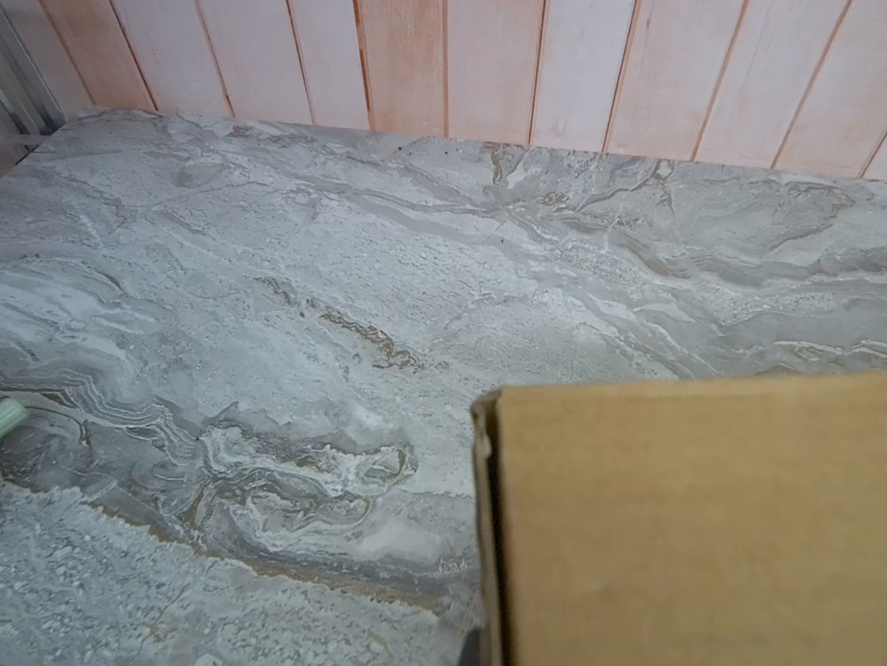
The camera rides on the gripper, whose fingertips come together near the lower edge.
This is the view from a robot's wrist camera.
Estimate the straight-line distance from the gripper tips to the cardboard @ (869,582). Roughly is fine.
6 cm.
